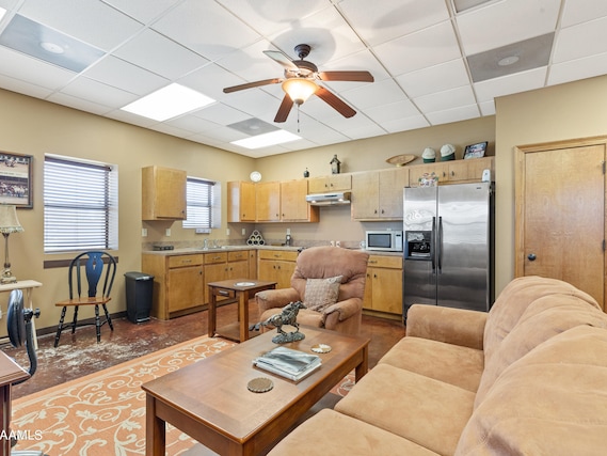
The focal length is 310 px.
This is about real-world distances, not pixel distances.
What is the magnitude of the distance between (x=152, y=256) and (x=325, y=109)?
328cm

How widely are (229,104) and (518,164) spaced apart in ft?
11.5

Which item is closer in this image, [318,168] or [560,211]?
[560,211]

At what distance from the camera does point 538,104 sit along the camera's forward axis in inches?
144

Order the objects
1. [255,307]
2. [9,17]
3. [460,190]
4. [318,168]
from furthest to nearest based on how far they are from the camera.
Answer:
[318,168], [255,307], [460,190], [9,17]

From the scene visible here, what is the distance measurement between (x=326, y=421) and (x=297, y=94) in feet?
7.73

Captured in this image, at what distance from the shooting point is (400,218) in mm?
4827

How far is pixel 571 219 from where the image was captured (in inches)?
138

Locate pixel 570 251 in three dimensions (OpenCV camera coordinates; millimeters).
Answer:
(2877, 253, 3526)

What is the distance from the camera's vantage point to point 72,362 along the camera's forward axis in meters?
2.87

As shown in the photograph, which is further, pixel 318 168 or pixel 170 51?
pixel 318 168

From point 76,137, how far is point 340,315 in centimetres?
403

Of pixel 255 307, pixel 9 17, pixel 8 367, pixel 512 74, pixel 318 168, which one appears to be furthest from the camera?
pixel 318 168

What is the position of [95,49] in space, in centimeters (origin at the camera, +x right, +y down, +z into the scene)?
(-184, -157, 267)

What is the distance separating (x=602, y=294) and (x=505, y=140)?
6.27 ft

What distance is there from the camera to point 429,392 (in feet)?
5.08

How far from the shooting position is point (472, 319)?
231cm

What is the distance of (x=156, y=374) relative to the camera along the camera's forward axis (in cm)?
269

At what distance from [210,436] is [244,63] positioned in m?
2.97

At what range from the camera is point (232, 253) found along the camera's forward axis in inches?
215

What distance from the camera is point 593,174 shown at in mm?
3416

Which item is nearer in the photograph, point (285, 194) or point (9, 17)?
point (9, 17)

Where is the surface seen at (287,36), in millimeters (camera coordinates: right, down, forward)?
(-139, -1589, 2594)
